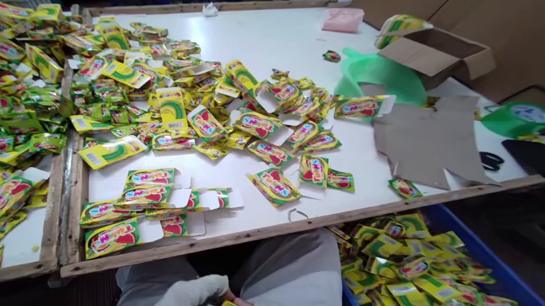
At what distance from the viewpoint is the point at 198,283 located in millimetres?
224

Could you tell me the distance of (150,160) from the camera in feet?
1.31

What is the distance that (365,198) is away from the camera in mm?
491

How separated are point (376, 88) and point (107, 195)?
0.83m

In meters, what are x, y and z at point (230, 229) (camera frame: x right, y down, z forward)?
(-0.070, 0.181, 0.347)

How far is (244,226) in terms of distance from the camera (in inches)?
14.20

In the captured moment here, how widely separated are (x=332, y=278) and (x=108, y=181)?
532mm

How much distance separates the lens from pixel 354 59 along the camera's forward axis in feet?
2.25

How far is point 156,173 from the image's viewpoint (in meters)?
0.36

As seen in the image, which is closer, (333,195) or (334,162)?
(333,195)

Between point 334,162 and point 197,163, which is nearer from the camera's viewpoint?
point 197,163

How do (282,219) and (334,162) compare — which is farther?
(334,162)

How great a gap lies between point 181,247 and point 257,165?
10.35 inches

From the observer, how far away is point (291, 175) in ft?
1.54

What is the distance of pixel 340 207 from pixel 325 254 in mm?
151

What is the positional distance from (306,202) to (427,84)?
57.5 centimetres

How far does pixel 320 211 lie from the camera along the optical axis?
1.415 ft

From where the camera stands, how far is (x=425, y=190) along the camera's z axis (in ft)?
1.80

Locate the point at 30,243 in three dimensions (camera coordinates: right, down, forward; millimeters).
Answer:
(-381, 190, 219)

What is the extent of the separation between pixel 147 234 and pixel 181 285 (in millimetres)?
112

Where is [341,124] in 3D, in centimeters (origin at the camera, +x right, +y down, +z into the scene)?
(16.4, -8.9, 63.0)
